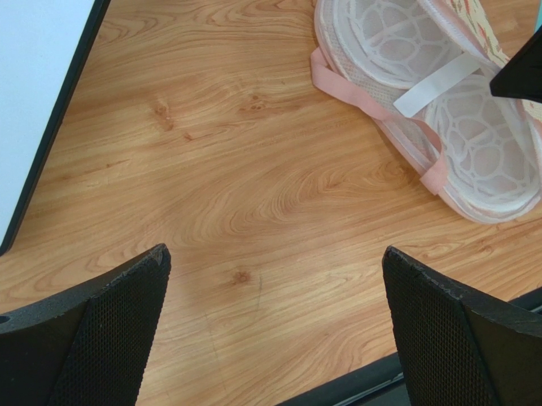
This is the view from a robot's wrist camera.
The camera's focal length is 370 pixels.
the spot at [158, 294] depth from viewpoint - 13.4 centimetres.
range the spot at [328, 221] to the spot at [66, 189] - 24.2 centimetres.
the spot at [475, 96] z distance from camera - 33.1 centimetres.
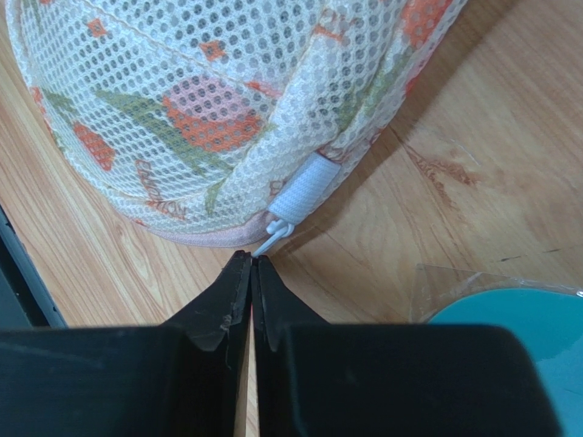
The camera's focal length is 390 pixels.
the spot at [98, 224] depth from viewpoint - 19.0 centimetres.
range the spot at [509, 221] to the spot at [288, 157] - 6.9 centimetres.
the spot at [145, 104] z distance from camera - 10.4 centimetres.
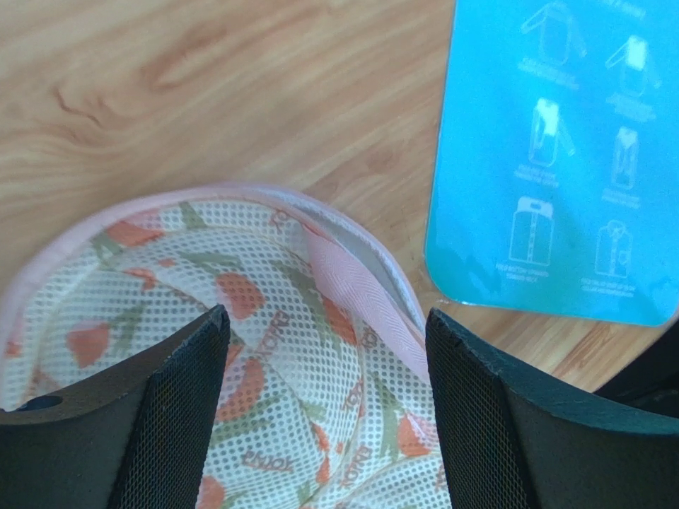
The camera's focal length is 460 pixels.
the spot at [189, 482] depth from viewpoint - 10.6 centimetres.
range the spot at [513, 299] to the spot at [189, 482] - 26.0 centimetres.
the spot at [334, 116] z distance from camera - 26.3 centimetres.
